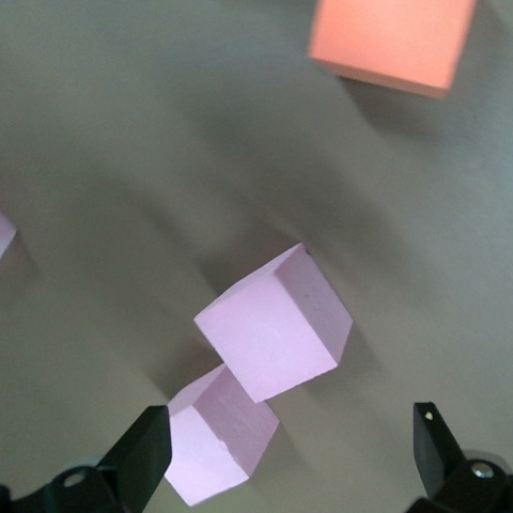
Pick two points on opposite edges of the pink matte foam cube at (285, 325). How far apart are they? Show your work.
Physical size ≈ 7.9 cm
Opposite edges: (227, 364), (334, 293)
Size in the image = √((334 − 227)² + (364 − 293)²) = 128 px
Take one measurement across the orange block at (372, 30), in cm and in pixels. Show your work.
Physical size ≈ 6.4 cm
Opposite edges: (314, 17), (461, 50)
Size in the image = √((461 − 314)² + (50 − 17)²) = 151 px
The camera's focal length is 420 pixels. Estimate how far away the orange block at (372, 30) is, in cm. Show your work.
Distance from the camera = focal length × physical size ÷ size in the image = 420 × 6.4 ÷ 151 = 17.8 cm
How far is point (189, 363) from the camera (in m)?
0.320
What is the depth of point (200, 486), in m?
0.272
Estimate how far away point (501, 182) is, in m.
0.232
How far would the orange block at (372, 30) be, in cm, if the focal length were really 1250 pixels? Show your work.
Distance from the camera = focal length × physical size ÷ size in the image = 1250 × 6.4 ÷ 151 = 53.0 cm
